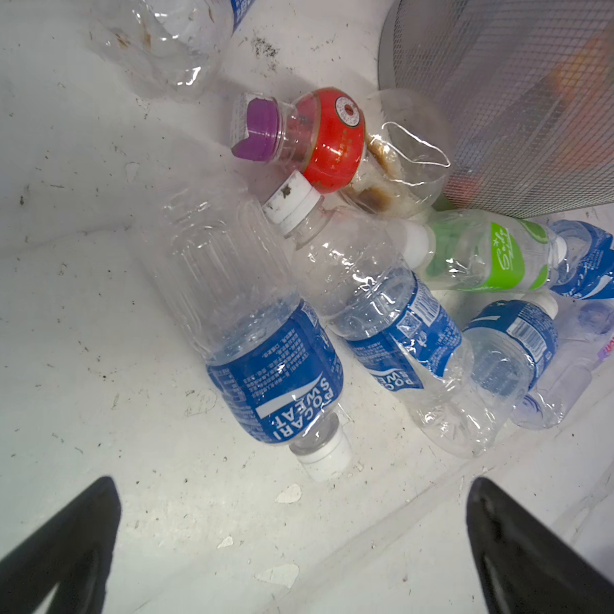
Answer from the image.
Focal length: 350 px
To center the gripper's aim on the red-labelled bottle, which vertical direction in the camera picture?
up
Please report the left/right offset of the red-labelled bottle from the gripper. Report lengths in inches.
0.3 inches to the right
What's the approach distance from the fingertips to the red-labelled bottle? Report lengths in inches.
5.9 inches
